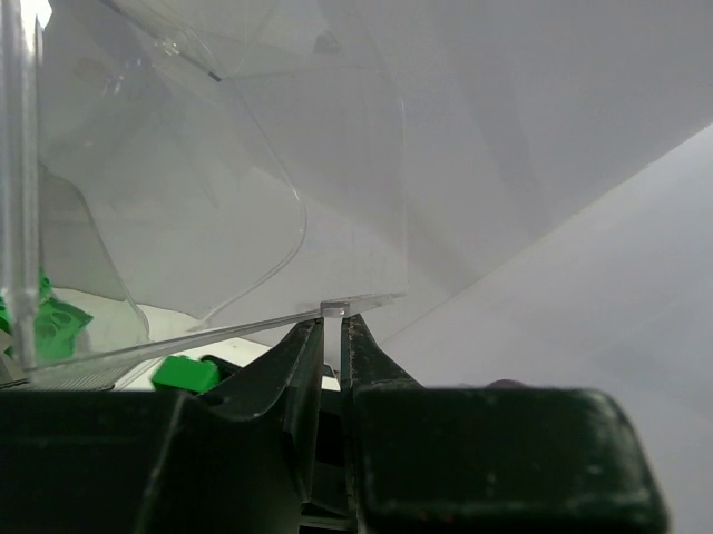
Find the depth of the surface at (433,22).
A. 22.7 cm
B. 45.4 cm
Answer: B
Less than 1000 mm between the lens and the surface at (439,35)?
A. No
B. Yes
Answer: B
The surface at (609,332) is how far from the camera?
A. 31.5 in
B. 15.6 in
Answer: A
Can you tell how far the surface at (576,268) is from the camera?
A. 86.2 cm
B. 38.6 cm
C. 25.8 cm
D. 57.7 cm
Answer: A
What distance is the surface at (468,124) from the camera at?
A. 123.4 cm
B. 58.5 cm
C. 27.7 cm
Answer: B
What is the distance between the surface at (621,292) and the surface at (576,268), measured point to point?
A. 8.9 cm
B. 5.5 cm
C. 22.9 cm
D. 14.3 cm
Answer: A
